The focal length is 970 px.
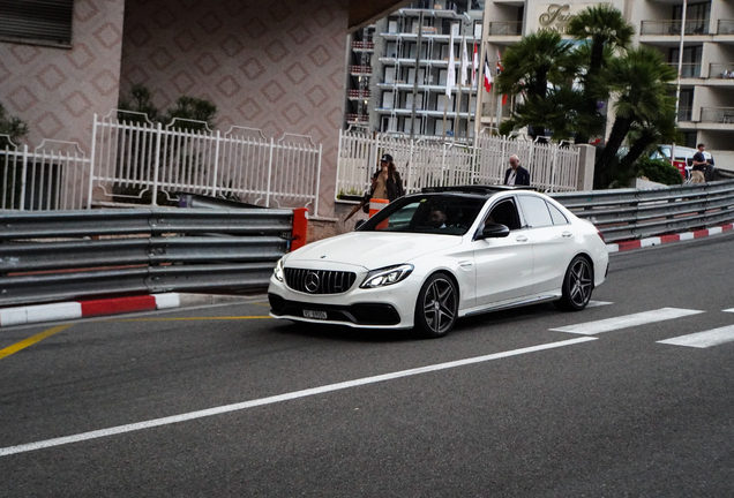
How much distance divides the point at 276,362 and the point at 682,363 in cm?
348

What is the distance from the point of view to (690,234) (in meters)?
22.9

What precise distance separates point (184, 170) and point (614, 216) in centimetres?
891

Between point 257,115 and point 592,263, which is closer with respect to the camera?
point 592,263

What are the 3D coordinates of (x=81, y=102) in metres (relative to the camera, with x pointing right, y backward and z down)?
(-5.14, -17.38, -2.65)

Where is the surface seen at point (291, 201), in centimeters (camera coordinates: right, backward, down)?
(-154, -1966, -98)

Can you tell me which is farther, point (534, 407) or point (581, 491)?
point (534, 407)

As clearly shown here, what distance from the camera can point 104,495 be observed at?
469 cm

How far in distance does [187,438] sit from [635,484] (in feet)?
8.41

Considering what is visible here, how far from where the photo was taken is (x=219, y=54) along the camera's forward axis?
2153cm

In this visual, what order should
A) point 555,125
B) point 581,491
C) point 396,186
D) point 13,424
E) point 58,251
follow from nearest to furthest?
point 581,491 < point 13,424 < point 58,251 < point 396,186 < point 555,125

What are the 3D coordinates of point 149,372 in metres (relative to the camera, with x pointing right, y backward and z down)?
(-1.71, -7.60, 0.98)

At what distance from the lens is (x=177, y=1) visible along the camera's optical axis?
21188mm

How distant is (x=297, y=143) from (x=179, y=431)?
15729 mm

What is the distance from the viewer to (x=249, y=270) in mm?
12688

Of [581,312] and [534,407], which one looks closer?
[534,407]

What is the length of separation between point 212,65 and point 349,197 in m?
4.57

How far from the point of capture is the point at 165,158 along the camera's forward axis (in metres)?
16.9

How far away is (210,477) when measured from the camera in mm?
4992

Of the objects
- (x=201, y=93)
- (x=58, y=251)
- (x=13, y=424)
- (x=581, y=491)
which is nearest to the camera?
(x=581, y=491)

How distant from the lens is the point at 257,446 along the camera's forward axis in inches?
220

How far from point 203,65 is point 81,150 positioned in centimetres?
508

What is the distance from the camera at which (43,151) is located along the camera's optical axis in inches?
594
